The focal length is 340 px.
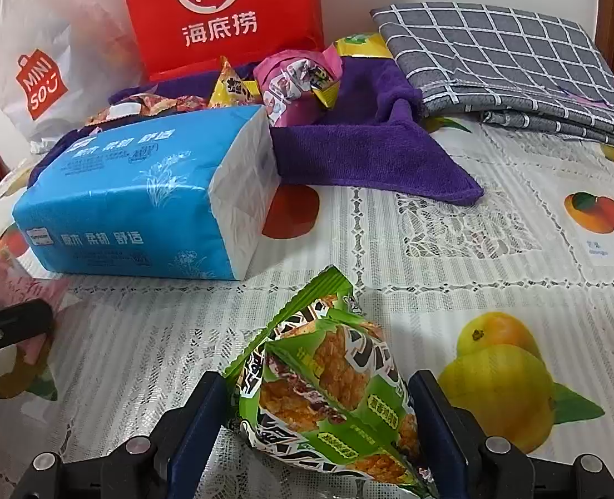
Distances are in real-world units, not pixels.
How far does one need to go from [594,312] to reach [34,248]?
328 millimetres

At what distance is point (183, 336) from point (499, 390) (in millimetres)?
135

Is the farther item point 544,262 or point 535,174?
point 535,174

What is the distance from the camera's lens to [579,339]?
11.5 centimetres

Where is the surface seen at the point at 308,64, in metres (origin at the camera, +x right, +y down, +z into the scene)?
(0.000, -0.142, 0.234)

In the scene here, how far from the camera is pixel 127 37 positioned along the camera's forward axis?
0.375 m

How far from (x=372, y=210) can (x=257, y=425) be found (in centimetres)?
14.0

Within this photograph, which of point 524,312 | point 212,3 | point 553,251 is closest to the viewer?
point 524,312

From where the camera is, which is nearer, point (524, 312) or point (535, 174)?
point (524, 312)

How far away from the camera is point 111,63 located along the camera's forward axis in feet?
1.178

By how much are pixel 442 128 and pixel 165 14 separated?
34.7 centimetres

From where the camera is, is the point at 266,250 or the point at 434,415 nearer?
the point at 434,415

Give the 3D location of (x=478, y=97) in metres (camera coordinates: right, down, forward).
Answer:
(0.147, -0.138, 0.252)

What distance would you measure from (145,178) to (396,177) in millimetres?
139

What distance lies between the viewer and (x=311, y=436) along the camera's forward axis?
0.248 feet

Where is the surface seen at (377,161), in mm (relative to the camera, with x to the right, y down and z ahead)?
(42, -53, 197)

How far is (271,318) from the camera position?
0.146 m

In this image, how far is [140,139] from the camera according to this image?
0.165 m

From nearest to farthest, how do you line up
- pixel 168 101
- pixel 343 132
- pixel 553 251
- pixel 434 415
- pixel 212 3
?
1. pixel 434 415
2. pixel 553 251
3. pixel 343 132
4. pixel 168 101
5. pixel 212 3

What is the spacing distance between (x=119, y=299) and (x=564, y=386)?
0.218 meters

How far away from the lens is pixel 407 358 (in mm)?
124

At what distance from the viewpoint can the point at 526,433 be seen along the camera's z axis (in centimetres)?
9.2

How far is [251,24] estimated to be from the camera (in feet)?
1.087
